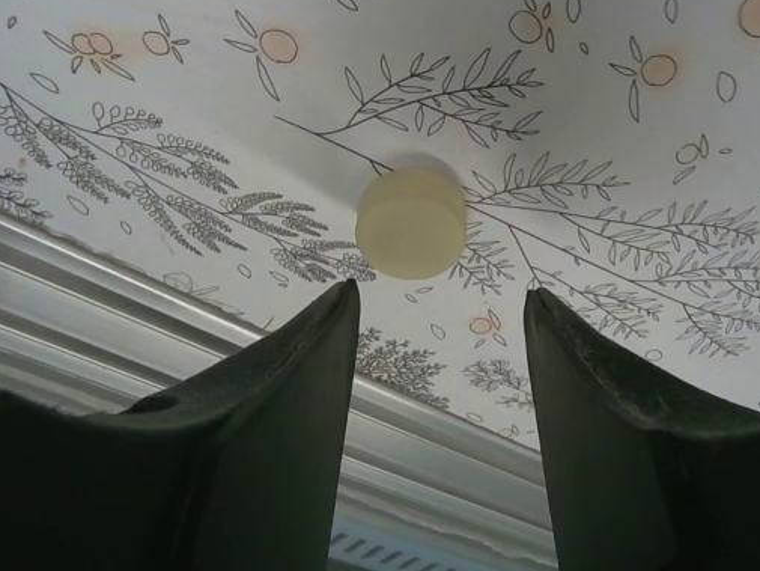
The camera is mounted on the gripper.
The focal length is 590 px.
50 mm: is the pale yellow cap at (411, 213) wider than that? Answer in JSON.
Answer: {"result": false}
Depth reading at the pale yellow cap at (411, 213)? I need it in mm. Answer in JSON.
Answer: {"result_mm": 151}
